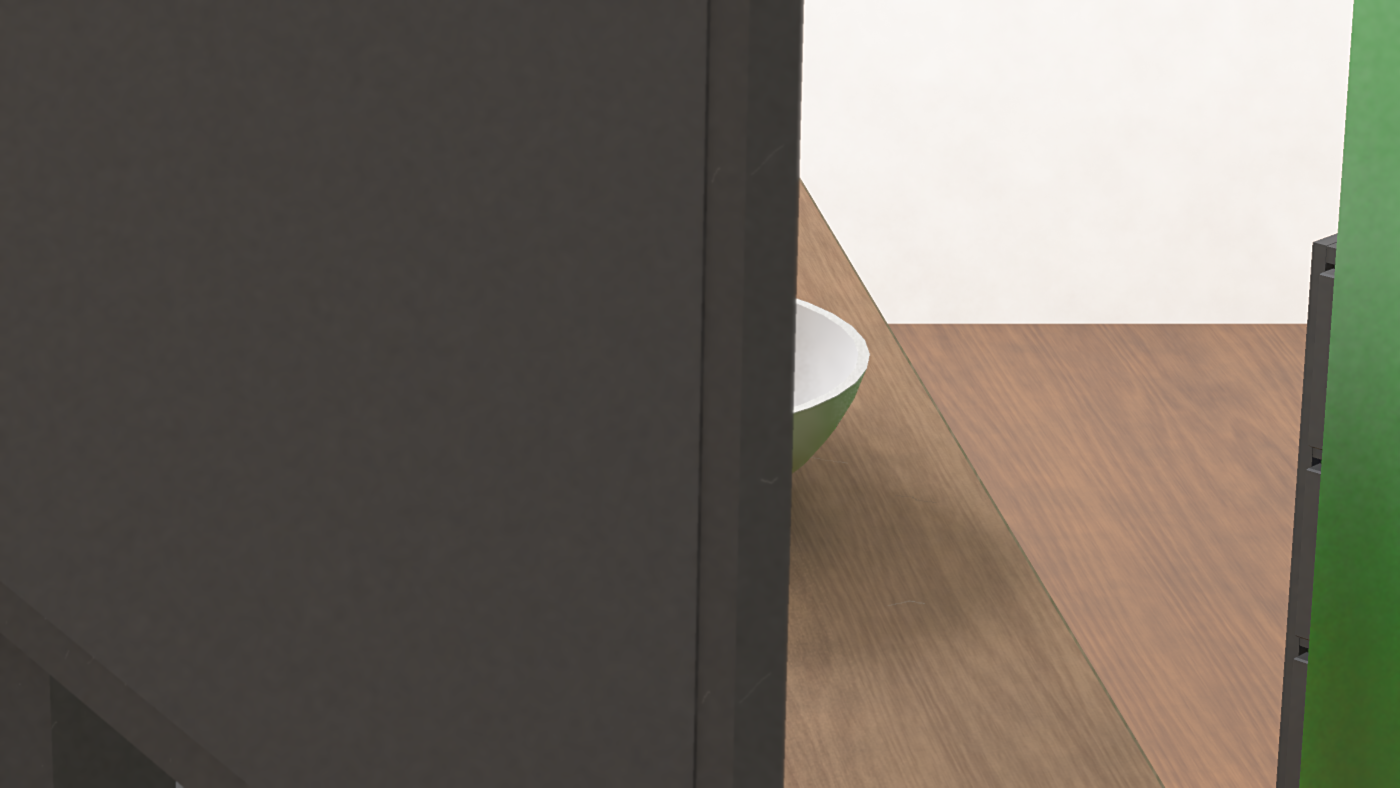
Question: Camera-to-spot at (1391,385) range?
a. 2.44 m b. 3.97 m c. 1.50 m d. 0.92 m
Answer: c. 1.50 m

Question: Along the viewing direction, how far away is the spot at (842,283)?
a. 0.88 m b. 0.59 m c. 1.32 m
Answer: c. 1.32 m

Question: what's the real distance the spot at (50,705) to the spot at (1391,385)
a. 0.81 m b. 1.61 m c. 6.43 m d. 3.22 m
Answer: a. 0.81 m

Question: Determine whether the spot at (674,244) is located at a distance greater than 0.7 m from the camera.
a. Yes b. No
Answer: b. No

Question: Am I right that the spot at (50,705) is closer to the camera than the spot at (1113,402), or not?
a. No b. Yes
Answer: b. Yes

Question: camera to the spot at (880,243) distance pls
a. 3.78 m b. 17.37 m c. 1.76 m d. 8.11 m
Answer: a. 3.78 m

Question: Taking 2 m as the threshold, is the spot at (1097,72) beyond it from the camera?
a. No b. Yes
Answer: b. Yes

